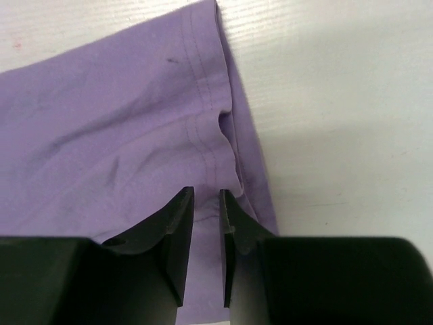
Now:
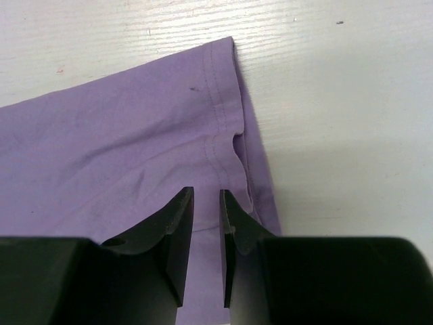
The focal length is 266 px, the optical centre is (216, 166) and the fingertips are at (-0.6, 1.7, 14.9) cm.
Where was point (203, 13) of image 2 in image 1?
out of view
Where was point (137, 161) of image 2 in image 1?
[112, 147]
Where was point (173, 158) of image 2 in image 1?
[151, 141]
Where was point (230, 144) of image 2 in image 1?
[215, 123]
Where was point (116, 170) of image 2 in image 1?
[89, 159]
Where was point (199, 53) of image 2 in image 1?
[176, 17]
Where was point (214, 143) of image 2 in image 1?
[197, 123]
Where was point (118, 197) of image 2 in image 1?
[91, 188]
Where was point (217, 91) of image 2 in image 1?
[199, 62]
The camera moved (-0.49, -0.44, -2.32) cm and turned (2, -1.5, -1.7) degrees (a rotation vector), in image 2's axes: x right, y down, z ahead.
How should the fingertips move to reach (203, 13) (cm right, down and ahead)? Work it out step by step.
Match in image 1: out of view, so can't triangulate
Estimated depth: about 17.8 cm
Right of the camera: about -0.9 cm
Down from the camera: about -10.4 cm
From the fingertips = (right, down, depth) - fingertips = (-0.9, -10.4, 17.8) - (-0.6, 1.7, 14.9) = (-0.3, -12.1, 2.9) cm
Between the fingers? no
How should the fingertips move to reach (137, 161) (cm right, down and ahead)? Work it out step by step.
Match in image 1: (112, 147)
Lens distortion: small
Without the rotation = (112, 147) rotated by (-2, 1.5, 1.7) degrees = (121, 154)
Disparity in x = 121 - 137 = -16 px
Pixels from centre = 121 - 216 = -95 px
Depth = (focal length * move right - pixels from centre * move ahead) / disparity = (266 * (-0.49) - (-95) * (-2.32)) / (-16) = (-130.34 - 220.4) / (-16) = -350.74 / (-16) = 21.9 cm
Right of the camera = (x - centre x) * depth / focal length = (137 - 216) * 21.9 / 266 = -6.5 cm
Down from the camera = (y - centre y) * depth / focal length = (161 - 166) * 21.9 / 266 = -0.4 cm
From the fingertips = (right, down, depth) - fingertips = (-6.5, -0.4, 21.9) - (-0.6, 1.7, 14.9) = (-5.9, -2.1, 7.0) cm
Between the fingers? no
